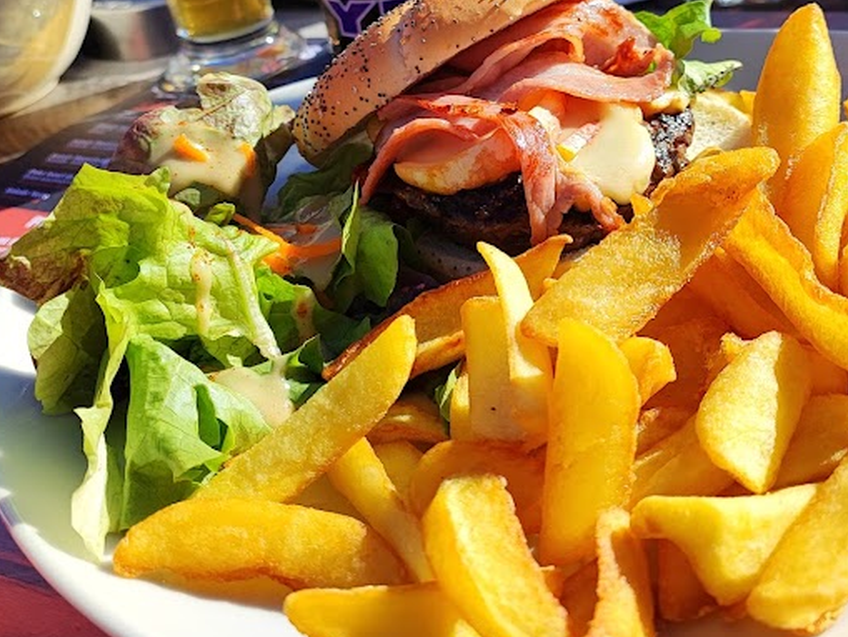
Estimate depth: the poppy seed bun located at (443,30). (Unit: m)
The depth is 0.430 m.
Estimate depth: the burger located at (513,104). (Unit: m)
The depth is 0.425 m.
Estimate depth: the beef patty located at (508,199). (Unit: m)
The depth is 0.413 m.
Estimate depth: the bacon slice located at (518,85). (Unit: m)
The depth is 0.426 m.
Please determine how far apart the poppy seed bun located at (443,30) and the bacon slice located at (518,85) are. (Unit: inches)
Just about 1.1 in.
